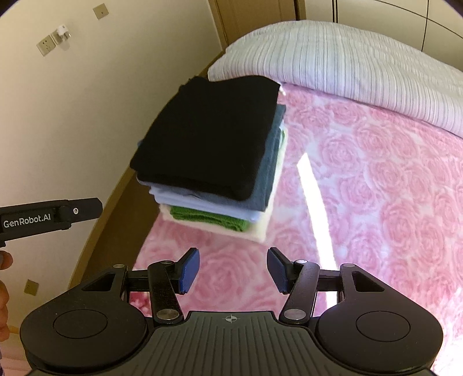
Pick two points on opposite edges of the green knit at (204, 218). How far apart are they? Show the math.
True span: about 15.3 cm
Endpoints: (170, 211), (249, 227)
Span in the image = sqrt((249 - 170)^2 + (227 - 211)^2) = 81 px
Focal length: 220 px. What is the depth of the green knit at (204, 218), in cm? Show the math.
Depth = focal length * true span / span in the image = 220 * 15.3 / 81 = 41.6 cm
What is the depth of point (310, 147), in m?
0.521
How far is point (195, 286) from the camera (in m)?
0.381
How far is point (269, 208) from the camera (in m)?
0.443
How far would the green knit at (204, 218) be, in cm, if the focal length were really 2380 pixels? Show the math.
Depth = focal length * true span / span in the image = 2380 * 15.3 / 81 = 449.6 cm
